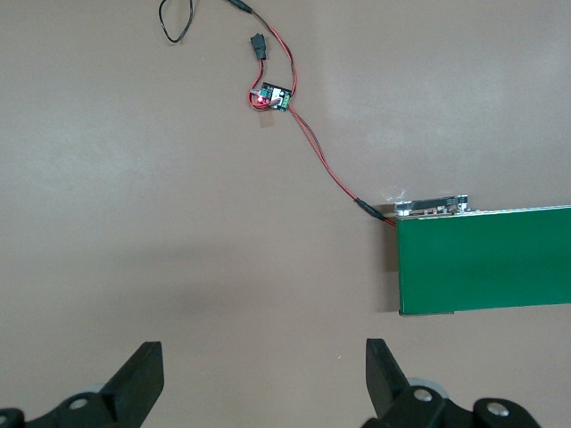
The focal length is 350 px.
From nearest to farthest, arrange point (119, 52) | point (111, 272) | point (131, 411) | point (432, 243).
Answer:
1. point (131, 411)
2. point (432, 243)
3. point (119, 52)
4. point (111, 272)

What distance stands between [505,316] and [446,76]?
16.66 inches

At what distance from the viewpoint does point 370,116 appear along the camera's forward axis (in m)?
0.57

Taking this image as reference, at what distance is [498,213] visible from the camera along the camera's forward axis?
510mm

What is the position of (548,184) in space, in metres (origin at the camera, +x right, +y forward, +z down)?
(0.433, 0.570, -0.056)

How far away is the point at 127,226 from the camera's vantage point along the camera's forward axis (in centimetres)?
60.3

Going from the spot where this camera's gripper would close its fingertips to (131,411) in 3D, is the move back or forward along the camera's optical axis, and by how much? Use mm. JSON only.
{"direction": "back", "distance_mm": 44}

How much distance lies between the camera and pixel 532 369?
2.005 ft

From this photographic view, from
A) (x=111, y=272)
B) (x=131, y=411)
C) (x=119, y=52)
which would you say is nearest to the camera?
(x=131, y=411)

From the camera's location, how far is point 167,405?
2.108 feet

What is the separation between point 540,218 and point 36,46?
2.771 feet

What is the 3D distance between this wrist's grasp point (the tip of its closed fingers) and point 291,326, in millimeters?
470

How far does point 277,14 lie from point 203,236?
0.39 m

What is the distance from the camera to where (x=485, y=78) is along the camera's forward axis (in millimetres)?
553

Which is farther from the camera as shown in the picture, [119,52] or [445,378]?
[445,378]

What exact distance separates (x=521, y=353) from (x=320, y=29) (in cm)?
65.6

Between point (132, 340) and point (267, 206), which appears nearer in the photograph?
point (267, 206)

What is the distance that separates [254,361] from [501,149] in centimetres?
56.1

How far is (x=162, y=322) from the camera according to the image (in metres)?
0.62

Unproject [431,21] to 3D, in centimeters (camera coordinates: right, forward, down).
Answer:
(22.8, 54.5, -31.2)

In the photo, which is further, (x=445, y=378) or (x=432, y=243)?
(x=445, y=378)

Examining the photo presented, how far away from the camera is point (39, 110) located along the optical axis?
1.913 ft

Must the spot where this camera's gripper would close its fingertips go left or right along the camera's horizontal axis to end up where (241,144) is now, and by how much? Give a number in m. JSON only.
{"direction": "left", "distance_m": 0.068}

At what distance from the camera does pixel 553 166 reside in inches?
22.30

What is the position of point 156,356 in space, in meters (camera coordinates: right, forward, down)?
(-0.056, 0.146, 0.059)

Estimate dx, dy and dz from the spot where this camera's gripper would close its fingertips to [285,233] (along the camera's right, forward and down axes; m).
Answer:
(0.006, 0.431, -0.036)

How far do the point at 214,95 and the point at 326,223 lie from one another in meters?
0.28
